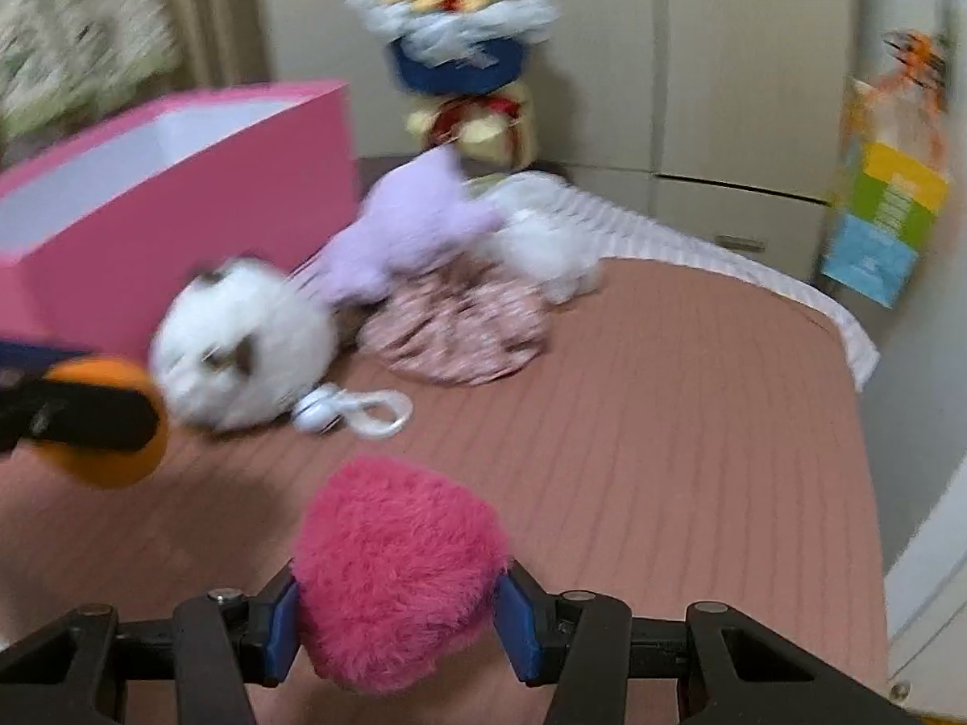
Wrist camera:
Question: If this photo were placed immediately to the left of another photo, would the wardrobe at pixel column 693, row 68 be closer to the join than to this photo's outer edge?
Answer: yes

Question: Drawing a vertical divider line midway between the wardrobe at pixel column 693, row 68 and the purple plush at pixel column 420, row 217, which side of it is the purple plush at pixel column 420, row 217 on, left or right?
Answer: left

